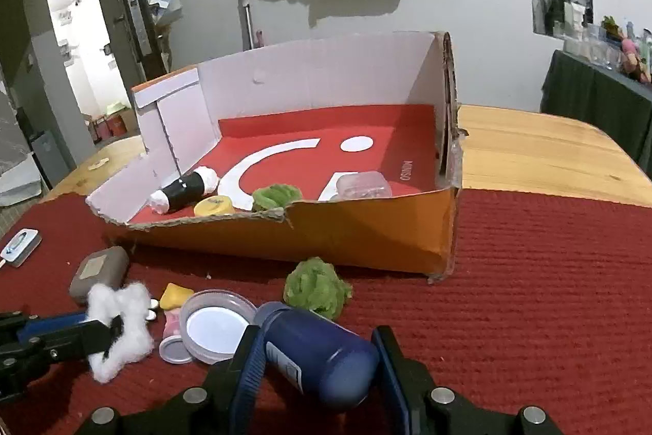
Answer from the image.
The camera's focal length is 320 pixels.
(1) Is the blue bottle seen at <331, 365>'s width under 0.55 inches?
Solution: No
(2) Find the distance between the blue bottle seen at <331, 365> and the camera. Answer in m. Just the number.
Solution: 0.094
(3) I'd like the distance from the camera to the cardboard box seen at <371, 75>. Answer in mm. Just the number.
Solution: 279
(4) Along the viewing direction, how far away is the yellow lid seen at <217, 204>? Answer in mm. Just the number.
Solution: 232
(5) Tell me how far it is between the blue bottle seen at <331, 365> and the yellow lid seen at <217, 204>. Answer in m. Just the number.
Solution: 0.177
